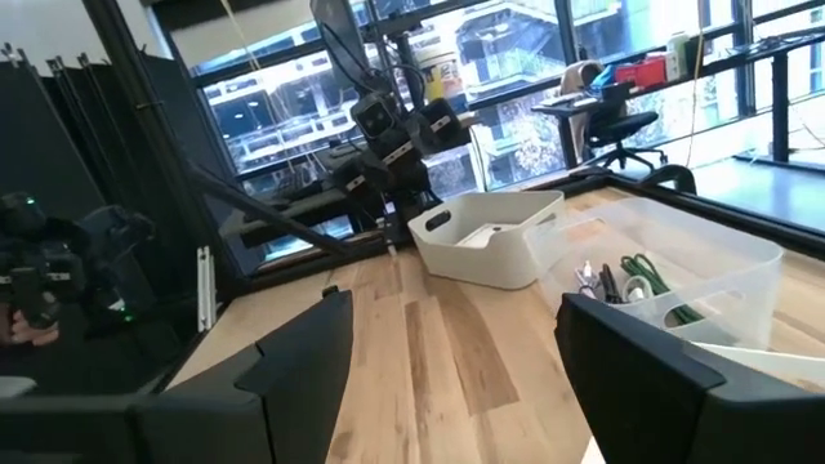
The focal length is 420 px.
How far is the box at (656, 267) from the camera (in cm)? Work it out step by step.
Actual size ~ 24.1 cm
Edge pixels: (528, 236), (777, 296)
Size in the image = sqrt((777 - 528)**2 + (296 - 236)**2) = 256 px
Distance from the camera = focal length * actual size / size in the image = 420 * 24.1 / 256 = 39.5 cm
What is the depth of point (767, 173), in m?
2.796
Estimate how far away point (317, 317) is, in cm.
8.6
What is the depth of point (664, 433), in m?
0.065
